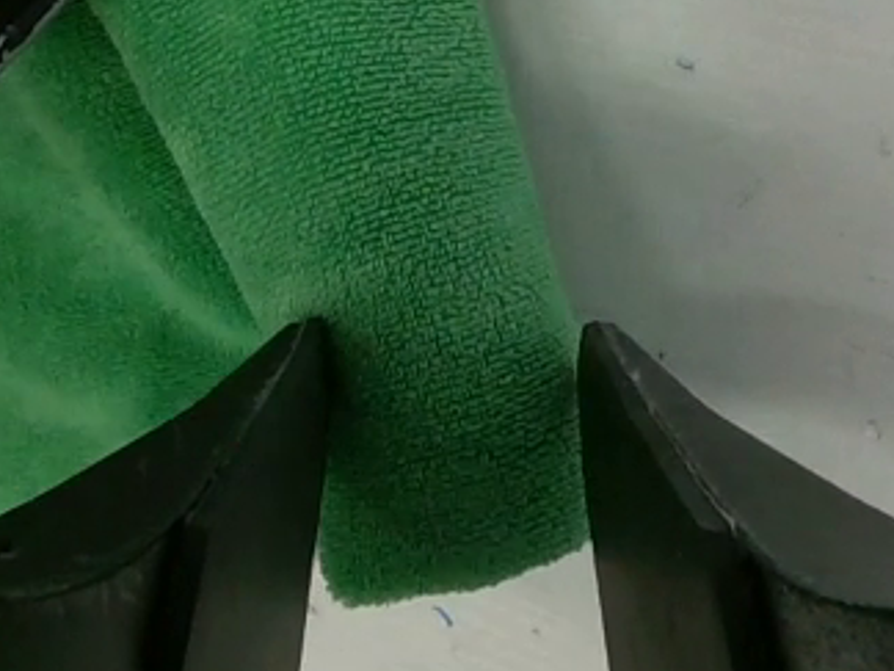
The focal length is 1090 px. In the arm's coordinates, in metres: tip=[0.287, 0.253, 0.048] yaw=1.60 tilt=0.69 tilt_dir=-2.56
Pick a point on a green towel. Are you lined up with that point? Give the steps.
Green towel: at (257, 136)
Going straight down, the gripper lands at: (450, 346)
Gap right in the picture ≈ -0.025 m
Gap up in the picture ≈ 0.029 m
Picture right, in the arm's axes = (cos(yaw), sin(yaw)) = (cos(1.60), sin(1.60)) = (-0.029, 1.000)
Picture up, in the arm's axes = (-sin(yaw), cos(yaw)) = (-1.000, -0.029)
Move = gap right × picture right + gap up × picture up = -0.025 × (-0.029, 1.000) + 0.029 × (-1.000, -0.029) = (-0.028, -0.026) m
Target = tip + move = (0.287, 0.253) + (-0.028, -0.026) = (0.259, 0.227) m
Length of the move = √((-0.028)² + (-0.026)²) = 0.038 m
Lined up (within 0.02 m)? 0.038 ≥ 0.02, so no
